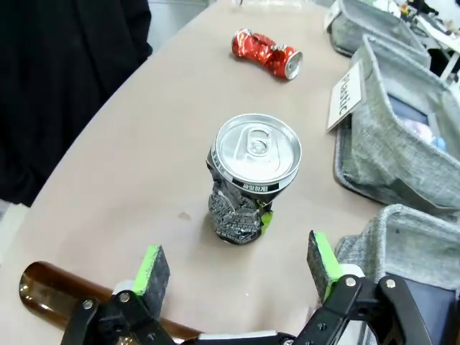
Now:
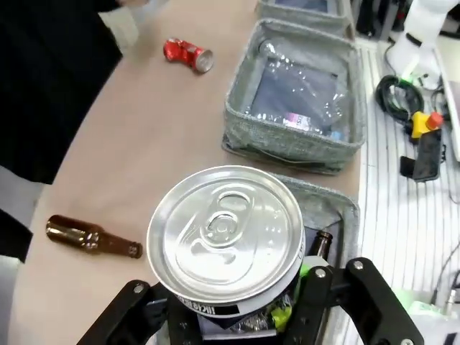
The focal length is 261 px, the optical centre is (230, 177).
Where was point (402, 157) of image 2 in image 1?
out of view
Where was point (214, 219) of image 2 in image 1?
moved
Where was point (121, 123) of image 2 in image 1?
[169, 123]
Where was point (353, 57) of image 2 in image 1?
[447, 99]
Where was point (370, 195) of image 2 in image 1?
hidden
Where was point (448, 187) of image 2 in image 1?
out of view
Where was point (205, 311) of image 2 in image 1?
moved
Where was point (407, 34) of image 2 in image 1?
out of view
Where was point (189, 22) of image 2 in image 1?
[251, 25]
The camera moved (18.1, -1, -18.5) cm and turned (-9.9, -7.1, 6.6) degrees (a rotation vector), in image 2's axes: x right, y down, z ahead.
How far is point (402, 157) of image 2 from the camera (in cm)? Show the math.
Same point in image 1: out of view, so can't triangulate
Estimated depth ≈ 58.0 cm
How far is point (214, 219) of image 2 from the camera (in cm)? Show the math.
Same point in image 1: it moved, so can't triangulate
Estimated depth ≈ 9.9 cm
